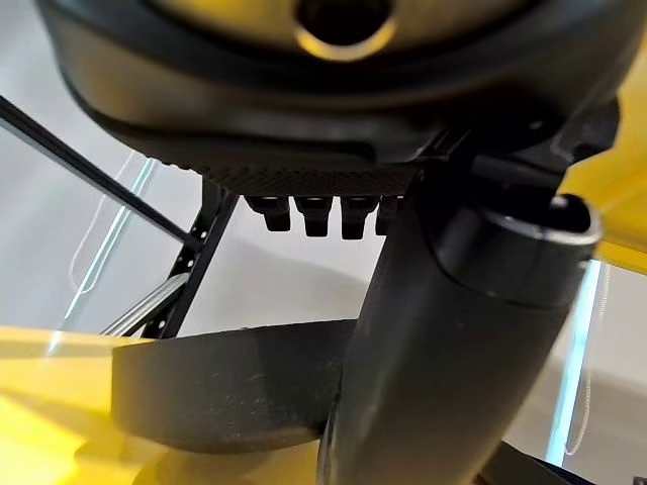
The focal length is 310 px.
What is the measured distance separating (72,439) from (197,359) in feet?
0.182

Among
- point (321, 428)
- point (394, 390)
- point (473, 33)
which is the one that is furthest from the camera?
point (321, 428)

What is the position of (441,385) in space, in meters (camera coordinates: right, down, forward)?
(0.021, 0.026, 0.061)

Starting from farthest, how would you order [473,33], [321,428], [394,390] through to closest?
1. [321,428]
2. [394,390]
3. [473,33]

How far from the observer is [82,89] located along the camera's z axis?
51 millimetres

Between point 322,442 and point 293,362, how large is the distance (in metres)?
0.024

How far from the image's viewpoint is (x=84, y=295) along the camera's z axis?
0.857 meters

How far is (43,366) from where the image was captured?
0.148 metres

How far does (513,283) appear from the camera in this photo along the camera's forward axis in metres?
0.049

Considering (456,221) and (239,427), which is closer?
(456,221)

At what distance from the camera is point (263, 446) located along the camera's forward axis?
0.093 meters

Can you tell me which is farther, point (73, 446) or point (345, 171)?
point (73, 446)

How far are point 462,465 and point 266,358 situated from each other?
0.201 feet

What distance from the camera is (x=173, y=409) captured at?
0.101m

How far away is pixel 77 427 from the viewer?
113 mm

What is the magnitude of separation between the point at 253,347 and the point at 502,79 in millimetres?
96

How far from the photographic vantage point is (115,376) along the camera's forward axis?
112 mm

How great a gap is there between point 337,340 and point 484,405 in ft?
0.154

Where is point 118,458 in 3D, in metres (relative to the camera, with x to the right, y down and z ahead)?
(-0.070, 0.066, 0.098)

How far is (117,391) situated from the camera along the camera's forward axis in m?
0.112

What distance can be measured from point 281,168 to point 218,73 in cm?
2.3

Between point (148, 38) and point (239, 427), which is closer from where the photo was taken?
point (148, 38)

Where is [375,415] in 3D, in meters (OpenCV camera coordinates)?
(0.009, 0.036, 0.069)
